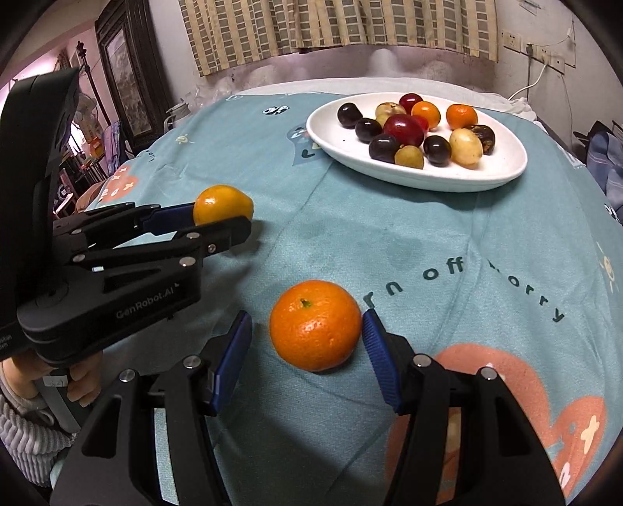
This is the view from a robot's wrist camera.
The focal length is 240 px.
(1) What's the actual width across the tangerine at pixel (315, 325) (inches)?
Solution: 1.7 in.
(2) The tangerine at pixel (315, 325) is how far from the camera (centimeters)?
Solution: 9.7 cm.
